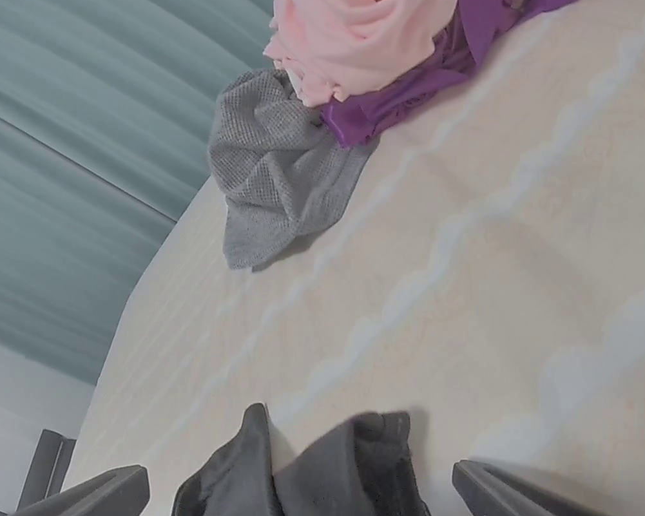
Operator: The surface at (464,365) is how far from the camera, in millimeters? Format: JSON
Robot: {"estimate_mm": 108}
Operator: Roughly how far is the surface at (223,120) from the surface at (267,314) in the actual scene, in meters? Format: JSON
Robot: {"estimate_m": 0.158}
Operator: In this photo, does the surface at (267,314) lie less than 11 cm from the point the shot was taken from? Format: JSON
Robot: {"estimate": false}
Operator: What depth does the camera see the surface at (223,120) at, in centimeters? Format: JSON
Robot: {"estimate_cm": 25.5}
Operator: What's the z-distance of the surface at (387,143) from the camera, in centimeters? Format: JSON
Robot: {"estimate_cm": 24.0}
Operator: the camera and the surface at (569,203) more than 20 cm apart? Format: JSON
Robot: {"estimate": false}
